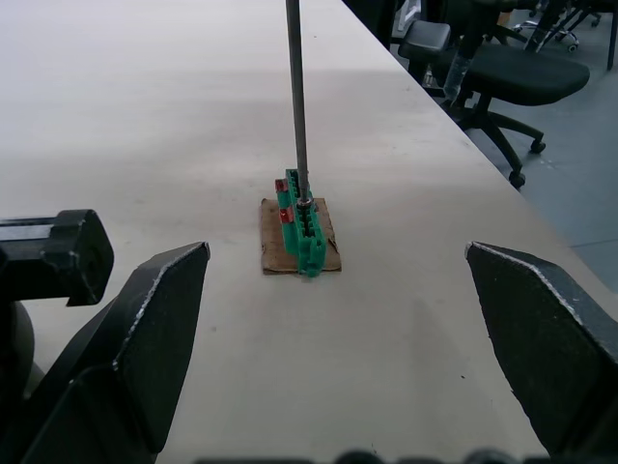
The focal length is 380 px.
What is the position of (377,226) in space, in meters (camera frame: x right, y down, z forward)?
(0.027, -0.002, 0.153)

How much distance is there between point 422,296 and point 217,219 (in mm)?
86

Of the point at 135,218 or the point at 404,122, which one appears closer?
the point at 135,218

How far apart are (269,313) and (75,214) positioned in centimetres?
7.0

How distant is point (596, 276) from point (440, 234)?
5.5 centimetres

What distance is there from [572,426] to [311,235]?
0.288 feet

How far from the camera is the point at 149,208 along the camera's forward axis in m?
0.163

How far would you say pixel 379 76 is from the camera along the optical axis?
284 millimetres

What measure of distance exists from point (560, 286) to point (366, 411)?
0.056 meters

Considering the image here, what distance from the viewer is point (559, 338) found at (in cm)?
6.6

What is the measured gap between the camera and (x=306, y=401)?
0.100 m

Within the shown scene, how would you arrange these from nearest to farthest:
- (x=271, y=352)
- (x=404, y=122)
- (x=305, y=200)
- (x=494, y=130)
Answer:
(x=271, y=352) < (x=305, y=200) < (x=404, y=122) < (x=494, y=130)

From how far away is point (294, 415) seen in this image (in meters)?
0.097

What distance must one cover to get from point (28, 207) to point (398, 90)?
0.747 feet

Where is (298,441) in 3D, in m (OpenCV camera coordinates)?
(-0.003, 0.051, 0.092)

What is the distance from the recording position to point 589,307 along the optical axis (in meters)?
0.065

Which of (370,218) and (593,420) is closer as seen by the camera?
(593,420)

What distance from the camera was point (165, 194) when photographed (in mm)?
170

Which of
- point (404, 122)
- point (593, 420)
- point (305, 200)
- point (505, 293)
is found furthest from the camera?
point (404, 122)

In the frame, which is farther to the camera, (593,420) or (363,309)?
(363,309)

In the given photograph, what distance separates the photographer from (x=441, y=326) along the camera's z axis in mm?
117

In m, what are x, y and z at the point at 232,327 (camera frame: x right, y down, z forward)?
(-0.024, 0.029, 0.118)

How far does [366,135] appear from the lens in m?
0.215
